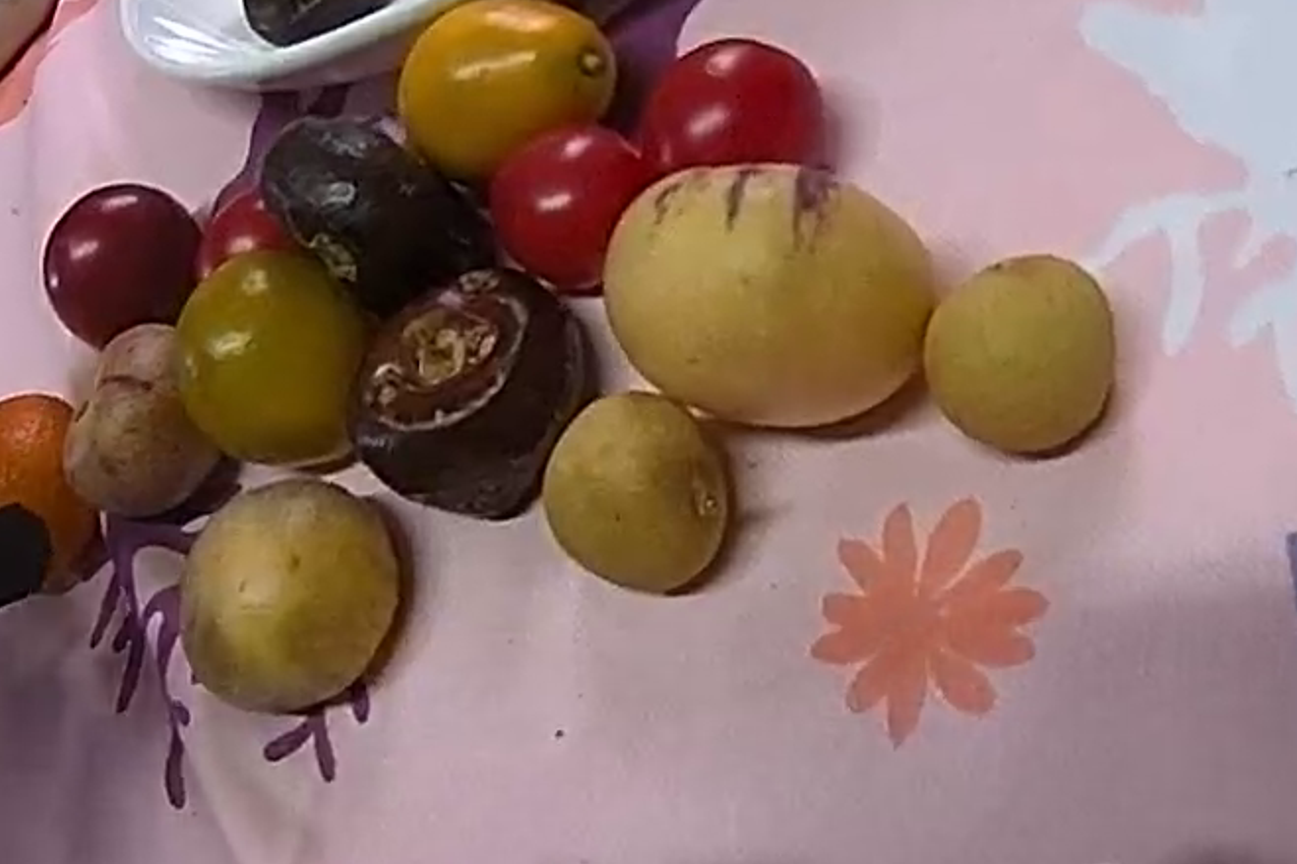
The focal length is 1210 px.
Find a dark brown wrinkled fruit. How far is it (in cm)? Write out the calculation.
Pixel: (479, 376)
Edges: (410, 499), (530, 280)
Size in pixels = sqrt((530 - 410)^2 + (499 - 280)^2) = 250 px
Real size: about 4.1 cm
Depth = focal length * real size / size in pixels = 1210 * 4.1 / 250 = 19.8 cm
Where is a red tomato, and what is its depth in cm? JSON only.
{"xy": [565, 189], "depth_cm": 19.3}
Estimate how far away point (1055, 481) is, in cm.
16.2
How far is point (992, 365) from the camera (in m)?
0.152
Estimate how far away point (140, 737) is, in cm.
22.7
